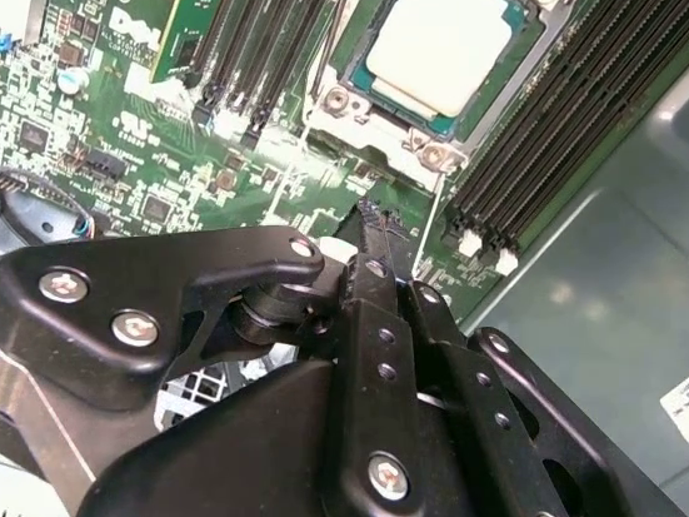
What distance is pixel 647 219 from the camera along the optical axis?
0.602 ft

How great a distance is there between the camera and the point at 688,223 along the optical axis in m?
0.17

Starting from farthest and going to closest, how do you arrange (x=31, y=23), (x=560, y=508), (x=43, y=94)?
(x=43, y=94), (x=31, y=23), (x=560, y=508)

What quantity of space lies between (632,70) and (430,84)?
0.08 metres

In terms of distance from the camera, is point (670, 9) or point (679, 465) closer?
point (679, 465)

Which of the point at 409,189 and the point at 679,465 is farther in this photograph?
the point at 409,189

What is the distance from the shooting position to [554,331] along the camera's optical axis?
20.1 centimetres

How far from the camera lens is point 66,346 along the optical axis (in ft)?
0.21

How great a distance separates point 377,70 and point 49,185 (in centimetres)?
15.5

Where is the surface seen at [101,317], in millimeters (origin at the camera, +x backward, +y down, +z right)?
(-68, 8, -34)

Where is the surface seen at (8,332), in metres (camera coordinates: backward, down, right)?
(-0.065, 0.010, -0.045)

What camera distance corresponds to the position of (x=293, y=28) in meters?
0.19

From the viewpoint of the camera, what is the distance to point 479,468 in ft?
0.25

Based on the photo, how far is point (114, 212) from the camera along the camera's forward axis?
230mm

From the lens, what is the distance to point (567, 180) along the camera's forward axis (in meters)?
0.22

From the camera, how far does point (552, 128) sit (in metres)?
0.20

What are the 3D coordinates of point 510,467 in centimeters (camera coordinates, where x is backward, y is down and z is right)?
(-7.4, 3.1, 2.5)

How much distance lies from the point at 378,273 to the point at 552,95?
12.7cm

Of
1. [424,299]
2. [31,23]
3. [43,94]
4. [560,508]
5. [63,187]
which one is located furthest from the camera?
[63,187]

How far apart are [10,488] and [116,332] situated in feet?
0.68

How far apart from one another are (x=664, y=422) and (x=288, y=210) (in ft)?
0.53

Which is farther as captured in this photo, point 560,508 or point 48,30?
point 48,30
